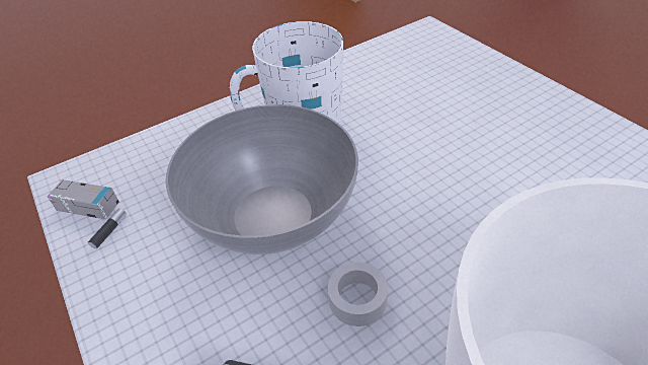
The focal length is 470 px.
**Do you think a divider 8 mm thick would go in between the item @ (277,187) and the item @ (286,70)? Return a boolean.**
true

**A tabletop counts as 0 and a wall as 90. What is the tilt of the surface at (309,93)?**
88°

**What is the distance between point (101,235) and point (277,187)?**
172 mm

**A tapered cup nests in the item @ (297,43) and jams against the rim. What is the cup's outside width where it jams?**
90 mm

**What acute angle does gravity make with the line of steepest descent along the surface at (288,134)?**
27°

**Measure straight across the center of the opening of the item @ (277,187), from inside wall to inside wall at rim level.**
160 mm

